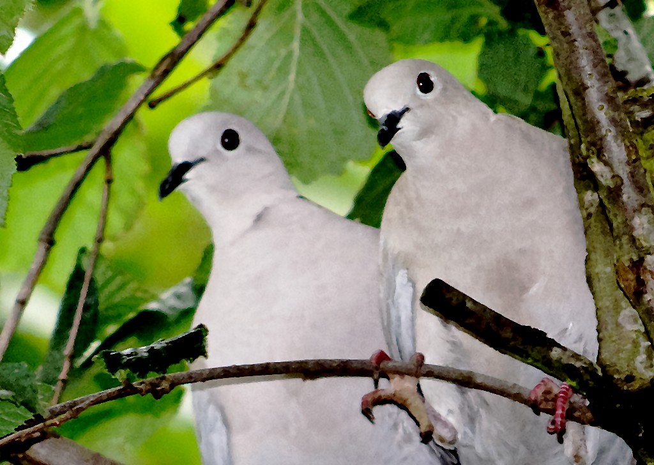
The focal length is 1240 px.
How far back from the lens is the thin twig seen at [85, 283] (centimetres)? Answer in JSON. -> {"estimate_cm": 43.9}
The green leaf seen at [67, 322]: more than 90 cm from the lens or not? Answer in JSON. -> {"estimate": false}
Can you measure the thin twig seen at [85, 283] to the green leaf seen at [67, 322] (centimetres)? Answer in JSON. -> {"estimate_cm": 2.0}
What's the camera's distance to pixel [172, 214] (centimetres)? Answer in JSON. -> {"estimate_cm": 49.8}
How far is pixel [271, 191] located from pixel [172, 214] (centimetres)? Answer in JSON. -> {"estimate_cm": 6.1}
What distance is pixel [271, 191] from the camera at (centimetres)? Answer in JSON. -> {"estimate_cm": 45.4}
